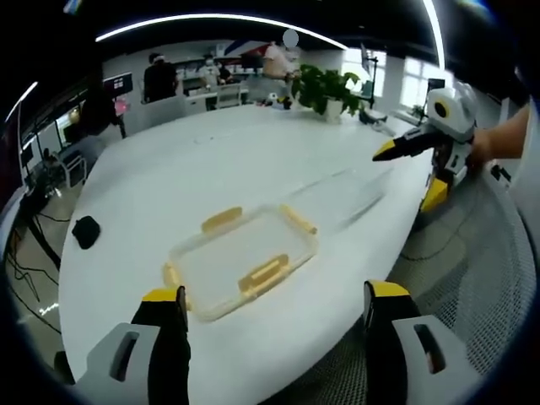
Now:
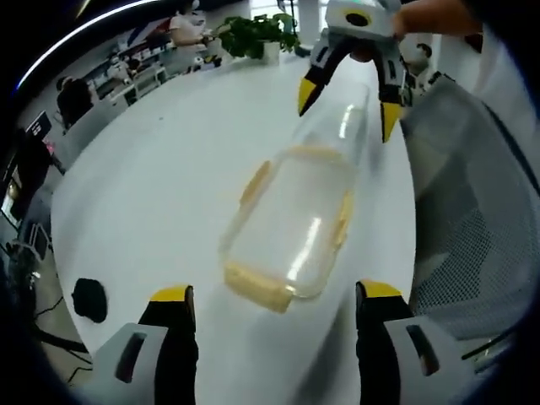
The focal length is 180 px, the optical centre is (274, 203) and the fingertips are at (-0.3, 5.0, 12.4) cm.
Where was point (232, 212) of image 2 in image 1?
[195, 232]
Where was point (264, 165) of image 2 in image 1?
[233, 209]
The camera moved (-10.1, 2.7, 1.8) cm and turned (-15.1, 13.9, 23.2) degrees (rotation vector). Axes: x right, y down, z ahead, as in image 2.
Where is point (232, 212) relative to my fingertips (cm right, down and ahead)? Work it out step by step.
In image 1: (195, 232)
Lens distortion: small
Without the rotation = (195, 232) rotated by (15.1, -13.9, -23.2) degrees = (152, 227)
Shift in x = 152 − 232 = -80 px
Pixels from centre = 152 − 274 = -122 px
Depth = (focal length × move right − pixels from centre × move ahead) / shift = (180 × (-10.1) − (-122) × 1.8) / (-80) = (-1818 − (-219.6)) / (-80) = -1598.4 / (-80) = 20.0 cm
Right of the camera ≈ -4.8 cm
Down from the camera ≈ 0.9 cm
Offset = (right, down, depth) − fingertips = (-4.8, 0.9, 20.0) − (-0.3, 5.0, 12.4) = (-4.5, -4.1, 7.6) cm
Is that point where the fingertips would close? no
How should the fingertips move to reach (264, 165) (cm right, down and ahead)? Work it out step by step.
In image 1: (233, 209)
Lens distortion: small
Without the rotation = (233, 209) rotated by (15.1, -13.9, -23.2) degrees = (180, 187)
Shift in x = 180 − 264 = -84 px
Pixels from centre = 180 − 274 = -94 px
Depth = (focal length × move right − pixels from centre × move ahead) / shift = (180 × (-10.1) − (-94) × 1.8) / (-84) = (-1818 − (-169.2)) / (-84) = -1648.8 / (-84) = 19.6 cm
Right of the camera = (x − centre x) × depth / focal length = (264 − 274) × 19.6 / 180 = -1.1 cm
Down from the camera = (y − centre y) × depth / focal length = (165 − 203) × 19.6 / 180 = -4.1 cm
Offset = (right, down, depth) − fingertips = (-1.1, -4.1, 19.6) − (-0.3, 5.0, 12.4) = (-0.8, -9.1, 7.2) cm
Is that point where the fingertips would close? no
